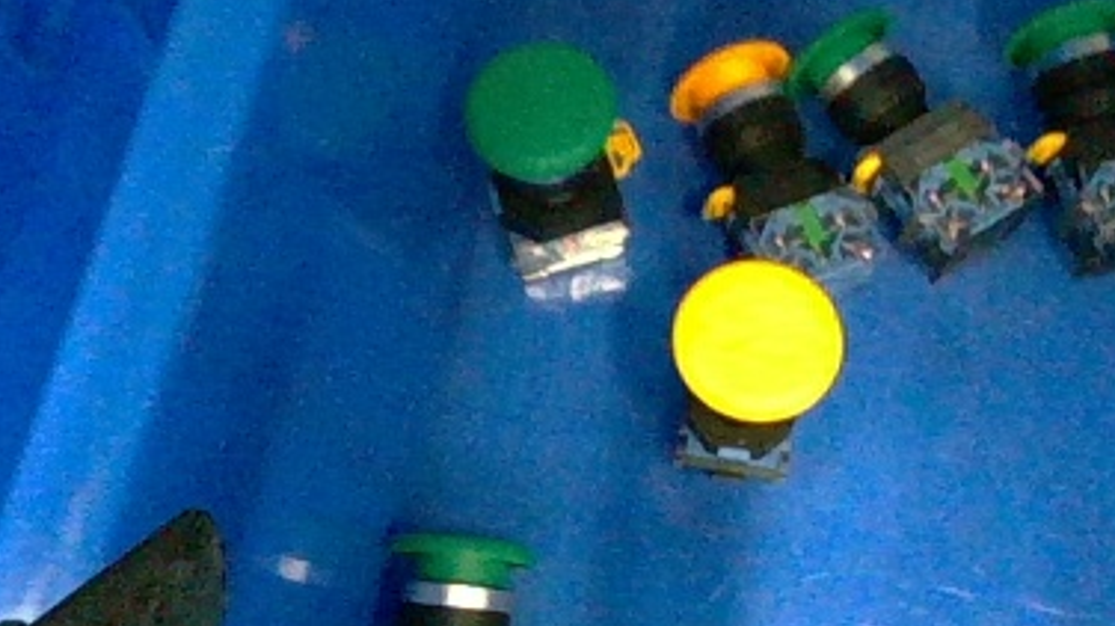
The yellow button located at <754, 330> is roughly 3.8 cm across.
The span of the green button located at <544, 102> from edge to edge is 3.7 cm.
